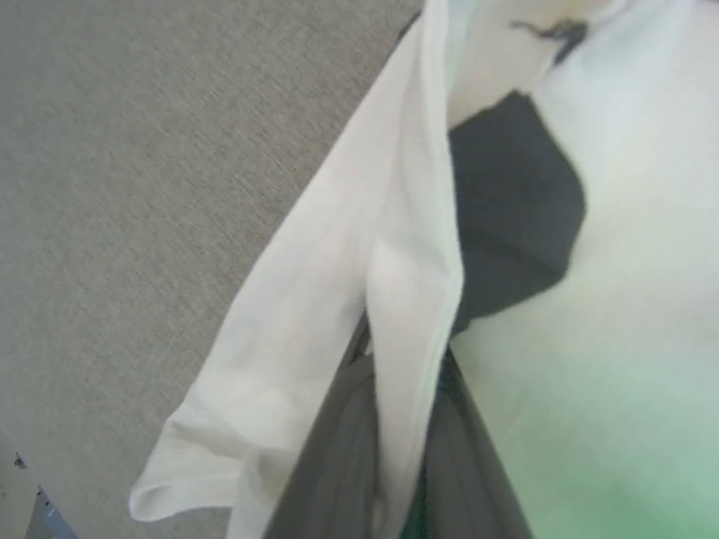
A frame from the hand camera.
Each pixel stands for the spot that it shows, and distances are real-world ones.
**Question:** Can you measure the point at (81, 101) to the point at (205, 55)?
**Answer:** ~55 mm

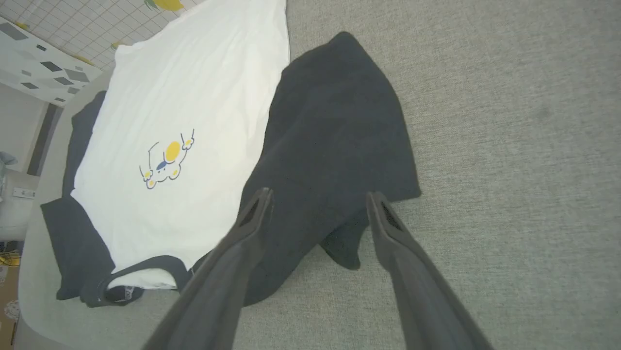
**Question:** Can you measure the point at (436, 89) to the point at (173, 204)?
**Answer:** ~249 mm

